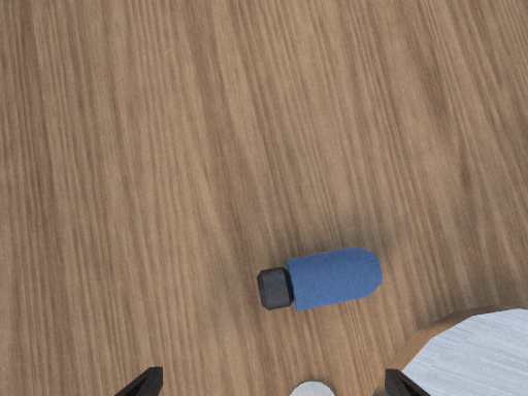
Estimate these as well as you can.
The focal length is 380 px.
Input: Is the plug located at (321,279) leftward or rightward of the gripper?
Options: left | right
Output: right
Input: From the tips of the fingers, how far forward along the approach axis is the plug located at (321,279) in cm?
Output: 1.3 cm.
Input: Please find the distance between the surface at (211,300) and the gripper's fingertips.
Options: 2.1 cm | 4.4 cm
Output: 4.4 cm
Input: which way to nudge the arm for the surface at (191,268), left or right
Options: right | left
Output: left
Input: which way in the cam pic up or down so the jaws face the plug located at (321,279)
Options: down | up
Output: up
